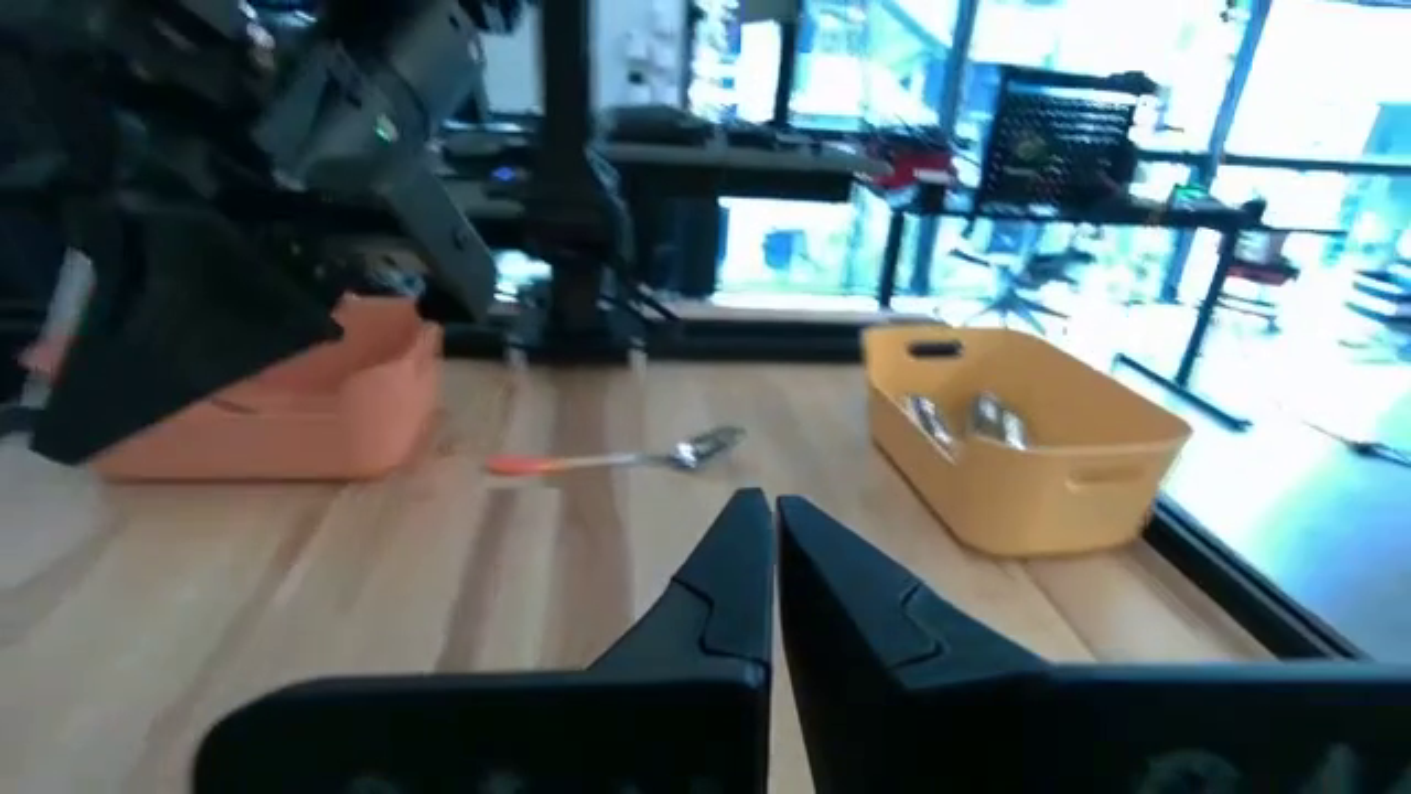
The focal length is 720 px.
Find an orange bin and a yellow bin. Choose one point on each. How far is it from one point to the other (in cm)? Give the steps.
Orange bin: at (325, 420), depth ≈ 41.2 cm
Yellow bin: at (1054, 497), depth ≈ 39.1 cm
Gap in the image plane ≈ 41.5 cm
Depth gap = 41.2 - 39.1 = 2.1 cm
Straight-line distance = √(gap in the image plane² + depth gap²) = √(41.5² + 2.1²) = 41.6 cm
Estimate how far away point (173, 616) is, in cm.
33.1
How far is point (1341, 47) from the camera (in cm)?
330.5
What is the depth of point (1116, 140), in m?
2.149
